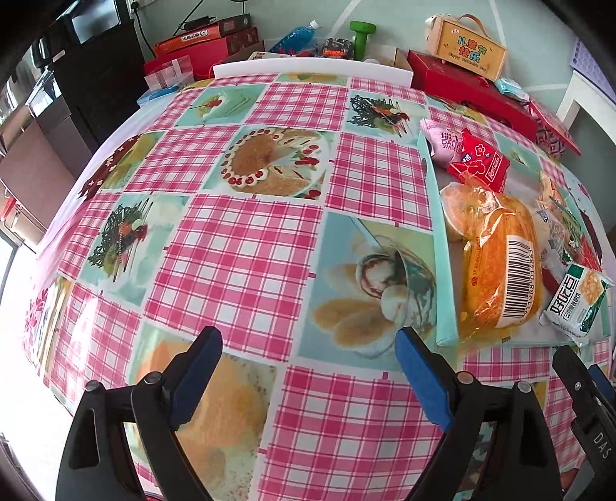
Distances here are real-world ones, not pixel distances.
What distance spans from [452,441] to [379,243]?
153 mm

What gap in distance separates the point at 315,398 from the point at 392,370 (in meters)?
0.053

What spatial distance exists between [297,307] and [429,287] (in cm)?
10.0

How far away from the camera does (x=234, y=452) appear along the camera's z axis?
0.112 meters

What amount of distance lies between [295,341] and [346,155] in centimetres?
18.7

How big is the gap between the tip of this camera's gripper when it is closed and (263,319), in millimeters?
37

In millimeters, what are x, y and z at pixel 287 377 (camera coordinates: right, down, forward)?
(-12, 70, 137)

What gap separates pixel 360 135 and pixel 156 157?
26.6cm

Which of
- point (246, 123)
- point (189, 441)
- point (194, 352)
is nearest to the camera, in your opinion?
point (194, 352)

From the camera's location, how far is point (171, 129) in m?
0.271

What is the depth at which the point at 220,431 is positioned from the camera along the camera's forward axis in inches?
4.66

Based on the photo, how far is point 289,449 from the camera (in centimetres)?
11.4

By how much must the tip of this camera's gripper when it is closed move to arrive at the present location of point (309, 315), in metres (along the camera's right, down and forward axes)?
(0.002, -0.001, 0.025)

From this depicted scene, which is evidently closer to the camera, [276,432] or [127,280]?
[276,432]

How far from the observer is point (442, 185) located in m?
0.201

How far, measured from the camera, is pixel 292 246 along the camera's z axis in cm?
17.8

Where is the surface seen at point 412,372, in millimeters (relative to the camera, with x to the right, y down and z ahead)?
(45, 46, 86)

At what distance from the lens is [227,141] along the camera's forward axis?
0.242 meters

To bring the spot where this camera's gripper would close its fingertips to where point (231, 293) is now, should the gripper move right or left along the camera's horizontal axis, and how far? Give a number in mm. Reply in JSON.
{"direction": "left", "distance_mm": 54}

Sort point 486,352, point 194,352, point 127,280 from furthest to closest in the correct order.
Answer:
1. point 127,280
2. point 486,352
3. point 194,352

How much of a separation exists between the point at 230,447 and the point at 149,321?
0.112 m

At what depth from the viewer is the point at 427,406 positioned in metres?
0.068

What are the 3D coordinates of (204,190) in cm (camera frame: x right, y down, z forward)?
(-10.0, -7.2, 20.8)

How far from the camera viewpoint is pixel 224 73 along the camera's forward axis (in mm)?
363

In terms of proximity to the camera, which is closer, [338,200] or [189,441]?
[189,441]

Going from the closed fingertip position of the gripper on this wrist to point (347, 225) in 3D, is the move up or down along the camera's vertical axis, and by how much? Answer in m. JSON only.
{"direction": "up", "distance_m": 0.066}

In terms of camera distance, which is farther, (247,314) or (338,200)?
(338,200)
